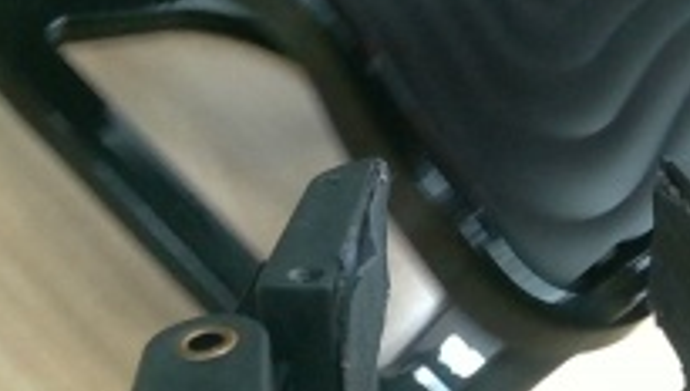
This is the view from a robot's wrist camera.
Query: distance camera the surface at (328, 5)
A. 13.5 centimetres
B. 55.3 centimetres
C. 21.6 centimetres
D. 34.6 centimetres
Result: C
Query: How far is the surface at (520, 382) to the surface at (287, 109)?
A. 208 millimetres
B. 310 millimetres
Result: A
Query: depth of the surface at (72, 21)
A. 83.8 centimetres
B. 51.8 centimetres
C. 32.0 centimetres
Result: C
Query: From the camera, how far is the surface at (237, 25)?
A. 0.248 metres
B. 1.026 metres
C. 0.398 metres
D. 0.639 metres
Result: C
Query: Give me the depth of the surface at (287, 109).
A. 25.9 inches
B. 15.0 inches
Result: B
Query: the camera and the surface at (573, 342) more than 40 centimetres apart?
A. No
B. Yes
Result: A
